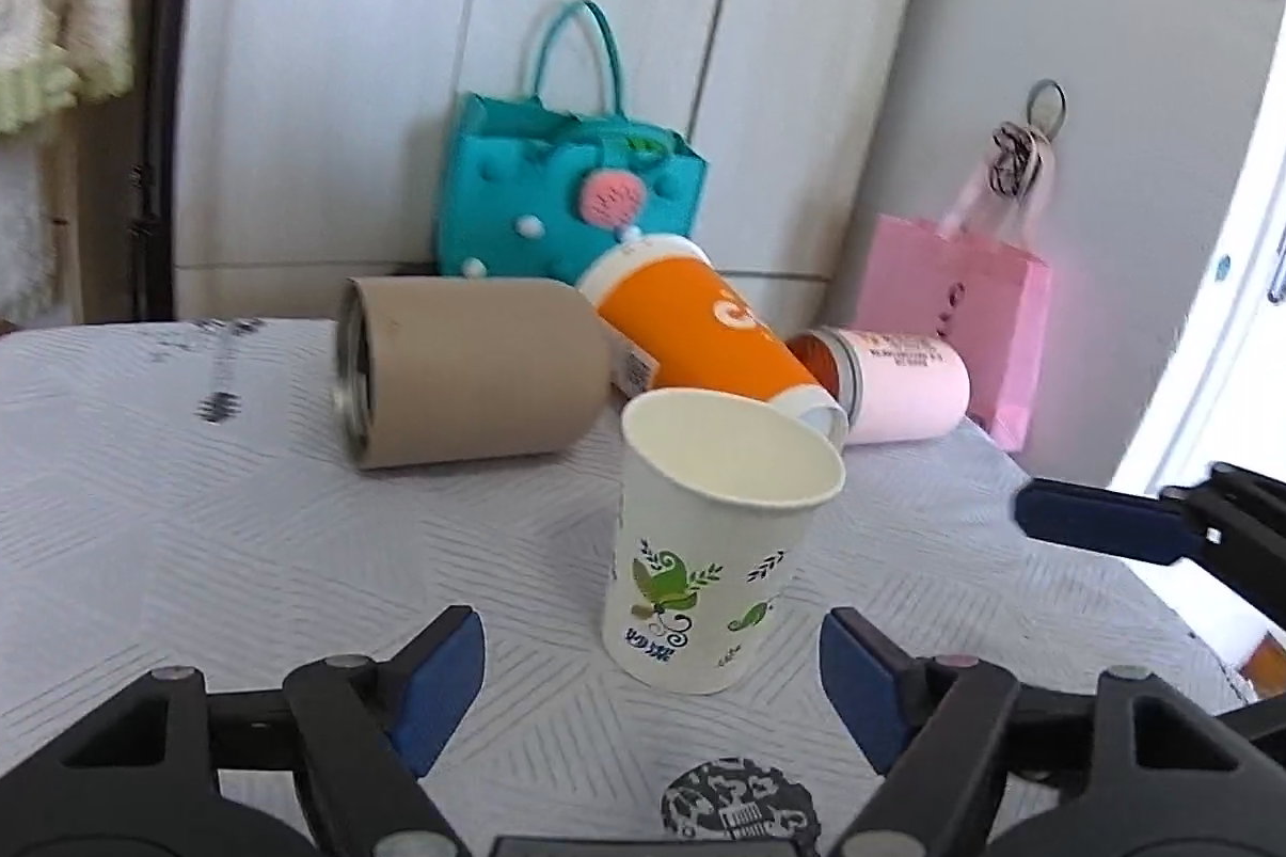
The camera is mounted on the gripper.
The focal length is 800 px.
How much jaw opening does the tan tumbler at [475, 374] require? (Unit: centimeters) 7.1 centimeters or so.
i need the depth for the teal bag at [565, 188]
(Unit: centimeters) The depth is 83.5 centimeters.
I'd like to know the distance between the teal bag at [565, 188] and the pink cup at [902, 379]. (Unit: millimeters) roughly 539 millimeters
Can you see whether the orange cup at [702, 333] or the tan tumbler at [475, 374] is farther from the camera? That's the orange cup.
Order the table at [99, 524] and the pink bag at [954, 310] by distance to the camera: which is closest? Closer: the table
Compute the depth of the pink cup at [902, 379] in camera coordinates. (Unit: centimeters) Roughly 40.3 centimeters from the viewpoint.
